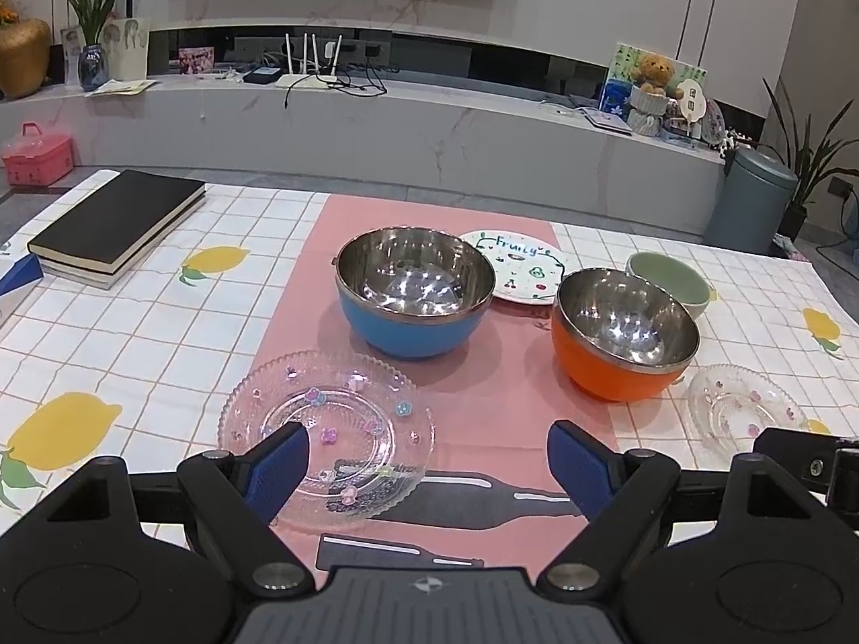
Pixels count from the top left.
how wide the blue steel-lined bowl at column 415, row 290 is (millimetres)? 123 mm.
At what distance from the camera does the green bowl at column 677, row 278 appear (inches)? 20.4 in.
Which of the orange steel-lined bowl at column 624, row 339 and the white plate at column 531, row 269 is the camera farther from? The white plate.
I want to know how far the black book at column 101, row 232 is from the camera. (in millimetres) 482 mm.
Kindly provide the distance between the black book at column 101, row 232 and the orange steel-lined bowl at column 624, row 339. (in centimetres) 56.1 cm.
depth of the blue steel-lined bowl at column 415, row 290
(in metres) 0.438 m.
